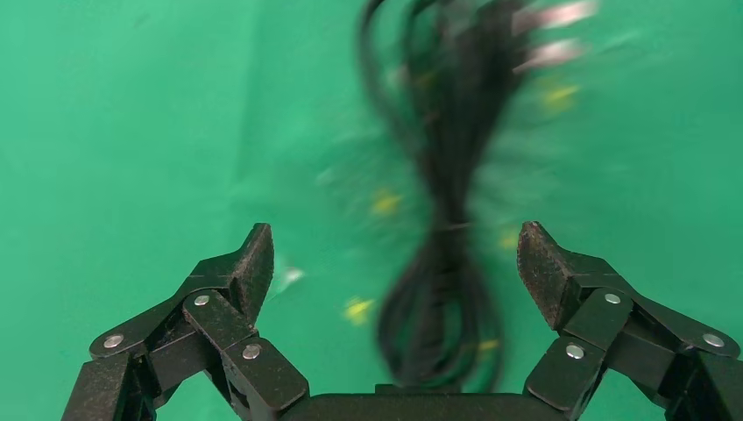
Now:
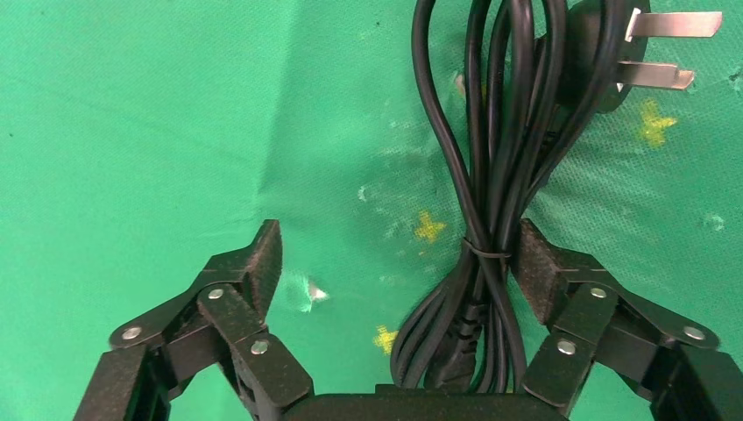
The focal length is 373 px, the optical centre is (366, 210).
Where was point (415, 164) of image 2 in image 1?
[366, 147]
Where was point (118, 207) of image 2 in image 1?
[99, 211]
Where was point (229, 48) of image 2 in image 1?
[200, 59]
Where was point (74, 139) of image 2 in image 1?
[57, 151]
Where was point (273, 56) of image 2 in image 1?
[239, 63]
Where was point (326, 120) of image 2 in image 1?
[288, 114]
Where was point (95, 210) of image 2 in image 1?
[76, 216]
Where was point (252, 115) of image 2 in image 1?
[222, 115]
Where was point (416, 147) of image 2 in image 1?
[366, 132]
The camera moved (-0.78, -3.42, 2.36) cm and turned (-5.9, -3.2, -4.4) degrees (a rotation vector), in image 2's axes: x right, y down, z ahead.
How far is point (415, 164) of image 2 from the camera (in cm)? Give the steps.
In image 1: (366, 147)
Lens distortion: small
With the camera's turn undone = (366, 147) rotated by (5.9, 3.2, 4.4) degrees = (394, 108)
Parallax in y = 108 - 164 = -56 px
Pixels from centre = 108 - 210 = -102 px
Depth = (focal length * move down - pixels from centre * move ahead) / parallax = (373 * (-3.42) - (-102) * 2.36) / (-56) = (-1275.66 - (-240.72)) / (-56) = -1034.94 / (-56) = 18.5 cm
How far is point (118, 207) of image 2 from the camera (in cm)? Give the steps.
In image 1: (99, 211)
Lens distortion: small
With the camera's turn undone = (99, 211) rotated by (5.9, 3.2, 4.4) degrees = (130, 154)
Parallax in y = 154 - 207 = -53 px
Pixels from centre = 154 - 210 = -56 px
Depth = (focal length * move down - pixels from centre * move ahead) / parallax = (373 * (-3.42) - (-56) * 2.36) / (-53) = (-1275.66 - (-132.16)) / (-53) = -1143.5 / (-53) = 21.6 cm
